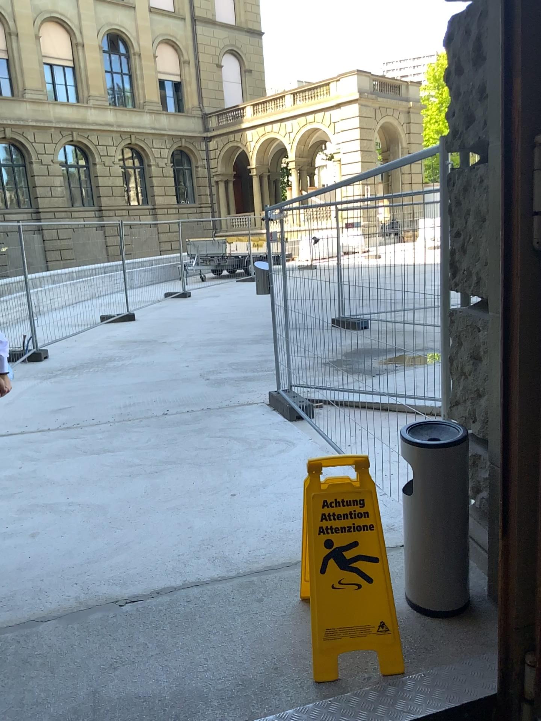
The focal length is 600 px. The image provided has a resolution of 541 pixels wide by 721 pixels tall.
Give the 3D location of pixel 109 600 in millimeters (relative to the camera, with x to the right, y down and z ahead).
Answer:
(-605, 938, 2273)

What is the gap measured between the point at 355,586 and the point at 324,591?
4.0 inches

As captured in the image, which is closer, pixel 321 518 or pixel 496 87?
pixel 496 87

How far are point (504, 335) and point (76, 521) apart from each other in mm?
2483

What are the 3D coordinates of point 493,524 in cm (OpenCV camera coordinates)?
(59, 45, 159)

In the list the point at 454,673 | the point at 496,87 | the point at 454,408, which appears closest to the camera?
the point at 496,87

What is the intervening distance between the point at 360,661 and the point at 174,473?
7.14ft

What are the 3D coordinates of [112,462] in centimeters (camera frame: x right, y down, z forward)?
(-111, 77, 423)

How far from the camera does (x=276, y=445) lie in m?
4.28

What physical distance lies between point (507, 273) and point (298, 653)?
4.34 feet

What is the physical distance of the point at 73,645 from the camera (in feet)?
6.64

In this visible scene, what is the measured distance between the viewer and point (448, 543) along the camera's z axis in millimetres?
1988

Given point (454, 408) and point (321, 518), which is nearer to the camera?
point (321, 518)

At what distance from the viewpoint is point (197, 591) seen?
2285mm

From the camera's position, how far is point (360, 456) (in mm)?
1914

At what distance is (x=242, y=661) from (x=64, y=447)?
3.26 m

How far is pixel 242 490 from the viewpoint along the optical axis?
3.37m

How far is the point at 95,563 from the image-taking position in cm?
259

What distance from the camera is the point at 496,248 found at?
1.49 m

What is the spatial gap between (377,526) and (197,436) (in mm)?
3016

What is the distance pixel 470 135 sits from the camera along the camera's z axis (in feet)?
6.15

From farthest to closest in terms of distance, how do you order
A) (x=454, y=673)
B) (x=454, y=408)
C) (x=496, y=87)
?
1. (x=454, y=408)
2. (x=454, y=673)
3. (x=496, y=87)
